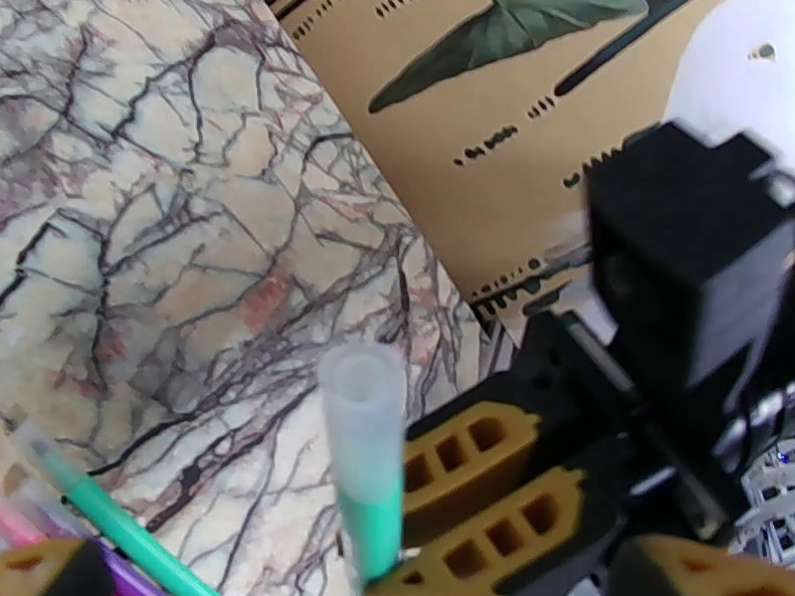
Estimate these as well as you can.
<question>Which object has the smaller distance to the gripper's fingertips, the pen cap at column 362, row 378 or the green pen at column 44, row 453? Return JSON.</question>
<answer>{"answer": "pen cap"}</answer>
<question>Looking at the purple pen at column 35, row 500, would the pen cap at column 362, row 378 have to come closer to the camera or go farther from it to end up there? Return JSON.</question>
<answer>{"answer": "farther"}</answer>
<question>Someone wants to drag the purple pen at column 35, row 500 to the pen cap at column 362, row 378. Do they drag it right or left in the picture? Return JSON.</question>
<answer>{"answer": "right"}</answer>
<question>Regarding the picture, is the purple pen at column 35, row 500 down or up from the pen cap at column 362, row 378? Return JSON.</question>
<answer>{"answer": "down"}</answer>
